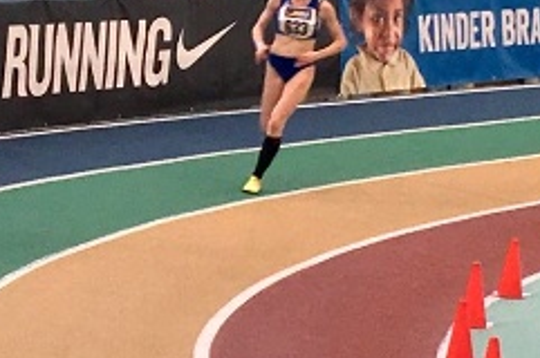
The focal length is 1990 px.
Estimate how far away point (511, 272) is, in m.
12.344
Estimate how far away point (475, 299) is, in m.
11.305
